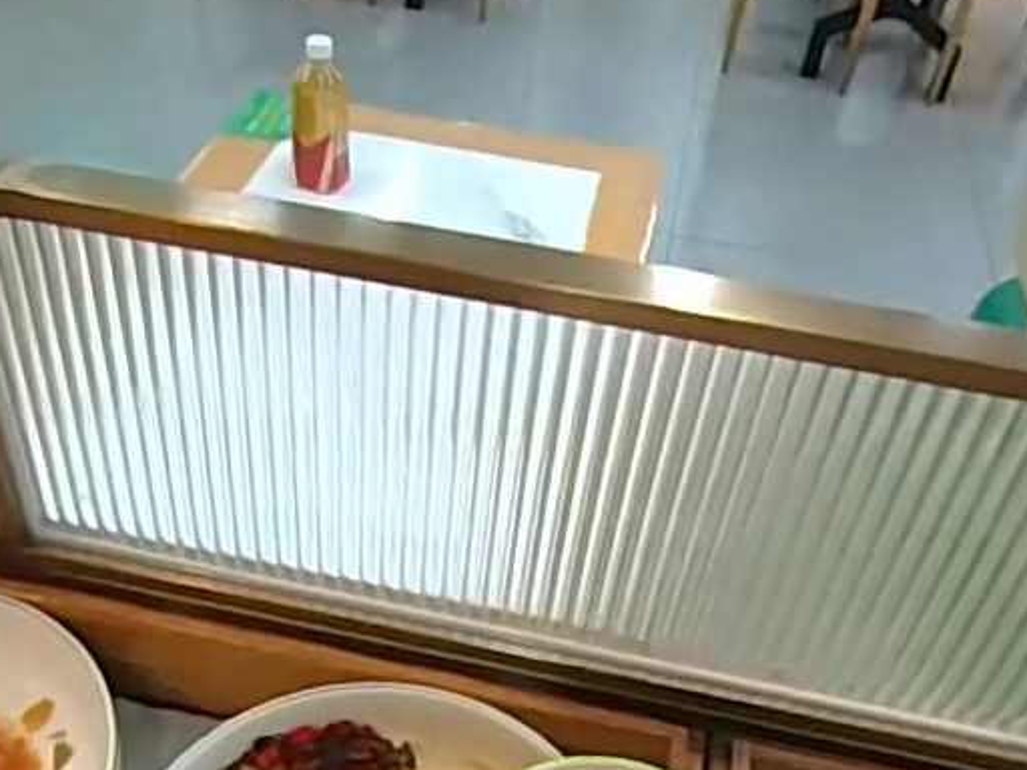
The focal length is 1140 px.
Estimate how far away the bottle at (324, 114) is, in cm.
140.8
